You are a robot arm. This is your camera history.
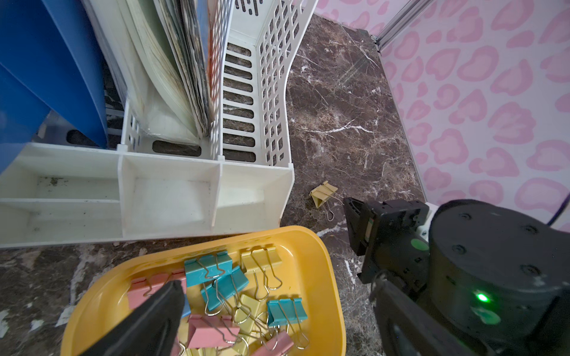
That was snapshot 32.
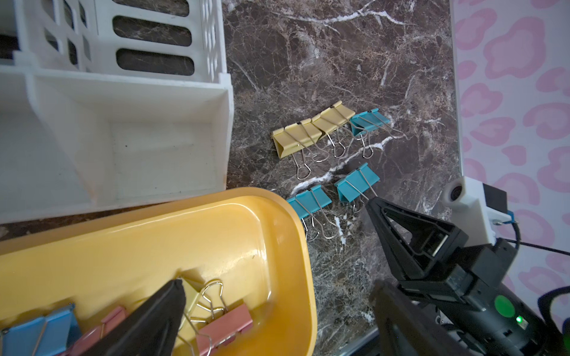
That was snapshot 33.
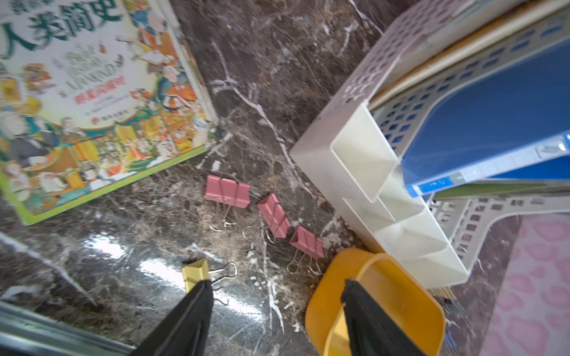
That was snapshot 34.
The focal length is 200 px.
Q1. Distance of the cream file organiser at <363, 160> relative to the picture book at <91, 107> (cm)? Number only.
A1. 30.7

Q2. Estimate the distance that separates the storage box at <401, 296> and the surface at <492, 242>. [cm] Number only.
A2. 37.9

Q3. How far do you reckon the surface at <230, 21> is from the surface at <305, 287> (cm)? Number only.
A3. 34.6

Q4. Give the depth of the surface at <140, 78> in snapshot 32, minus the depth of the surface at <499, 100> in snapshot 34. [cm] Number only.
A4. -3.8

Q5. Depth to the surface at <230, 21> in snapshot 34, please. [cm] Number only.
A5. 23.7

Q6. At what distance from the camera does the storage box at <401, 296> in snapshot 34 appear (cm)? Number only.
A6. 38.5

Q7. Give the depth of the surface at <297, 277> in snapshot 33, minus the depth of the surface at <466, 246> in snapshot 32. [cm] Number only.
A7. 5.1

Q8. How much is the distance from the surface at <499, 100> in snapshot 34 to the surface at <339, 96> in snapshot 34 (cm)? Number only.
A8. 16.3

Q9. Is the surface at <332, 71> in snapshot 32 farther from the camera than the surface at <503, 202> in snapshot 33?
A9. Yes

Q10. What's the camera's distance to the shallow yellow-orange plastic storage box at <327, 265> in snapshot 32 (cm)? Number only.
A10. 25.2

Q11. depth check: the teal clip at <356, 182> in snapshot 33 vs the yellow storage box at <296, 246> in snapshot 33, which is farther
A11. teal clip

